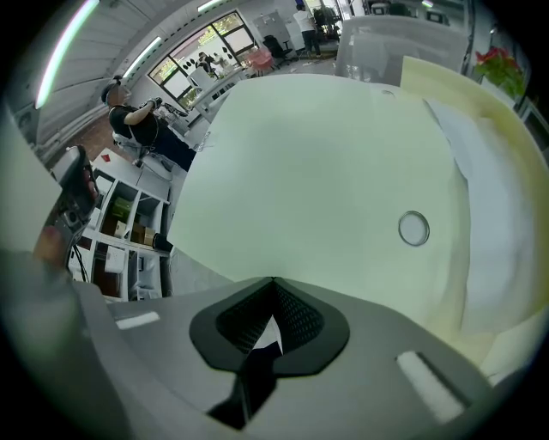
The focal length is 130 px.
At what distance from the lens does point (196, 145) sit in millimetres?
2480

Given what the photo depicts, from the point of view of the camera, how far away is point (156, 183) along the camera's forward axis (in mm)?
2040
